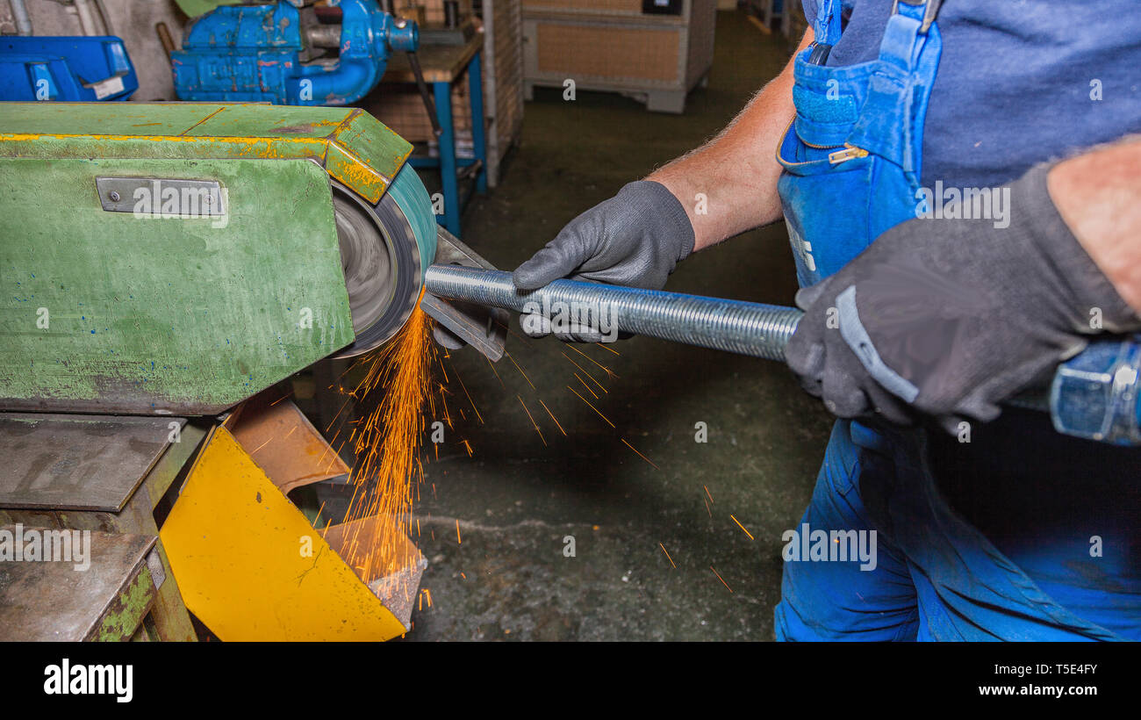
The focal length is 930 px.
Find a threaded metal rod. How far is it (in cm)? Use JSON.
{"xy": [630, 309], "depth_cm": 59.5}
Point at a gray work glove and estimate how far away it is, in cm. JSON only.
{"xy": [612, 248], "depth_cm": 68.0}
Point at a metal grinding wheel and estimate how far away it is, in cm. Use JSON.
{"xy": [376, 265], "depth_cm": 66.0}
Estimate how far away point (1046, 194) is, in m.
0.447
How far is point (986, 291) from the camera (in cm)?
46.1
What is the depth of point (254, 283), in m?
0.603
